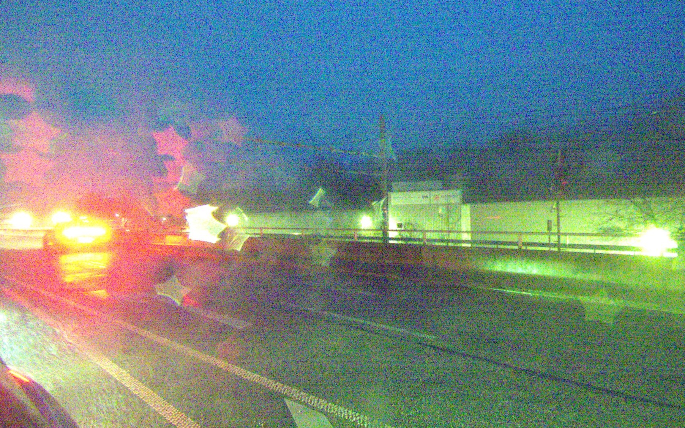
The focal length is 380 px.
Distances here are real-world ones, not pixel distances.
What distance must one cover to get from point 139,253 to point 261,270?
10518mm

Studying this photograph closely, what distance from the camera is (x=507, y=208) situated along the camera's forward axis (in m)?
42.3

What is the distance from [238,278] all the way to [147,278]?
238 centimetres

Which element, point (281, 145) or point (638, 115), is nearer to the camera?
point (281, 145)

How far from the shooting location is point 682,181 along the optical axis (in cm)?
2233

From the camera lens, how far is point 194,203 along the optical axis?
233 ft

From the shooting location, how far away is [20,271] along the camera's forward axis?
11.9m

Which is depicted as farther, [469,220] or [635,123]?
[469,220]

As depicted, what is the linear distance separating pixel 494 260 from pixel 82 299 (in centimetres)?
809

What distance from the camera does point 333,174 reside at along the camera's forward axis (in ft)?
84.1

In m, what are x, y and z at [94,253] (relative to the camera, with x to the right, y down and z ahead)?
(-12.31, 1.90, 18.93)

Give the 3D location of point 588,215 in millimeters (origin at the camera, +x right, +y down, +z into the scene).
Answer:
(26736, 112, 40962)

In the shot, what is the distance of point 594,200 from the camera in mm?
40848

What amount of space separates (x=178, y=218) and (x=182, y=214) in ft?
3.72

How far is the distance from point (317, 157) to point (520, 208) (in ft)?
91.7

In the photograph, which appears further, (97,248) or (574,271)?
(97,248)

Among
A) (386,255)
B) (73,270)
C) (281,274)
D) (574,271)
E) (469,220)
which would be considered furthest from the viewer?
(469,220)

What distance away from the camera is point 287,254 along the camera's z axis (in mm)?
12345

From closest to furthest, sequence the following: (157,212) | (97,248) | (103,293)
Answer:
1. (103,293)
2. (97,248)
3. (157,212)

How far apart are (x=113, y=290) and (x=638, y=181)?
95.5ft

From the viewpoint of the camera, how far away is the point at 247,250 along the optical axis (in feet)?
45.5

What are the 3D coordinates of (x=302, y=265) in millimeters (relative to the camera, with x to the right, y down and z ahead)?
(-1235, 1541, 11584)

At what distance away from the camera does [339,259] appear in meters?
10.7
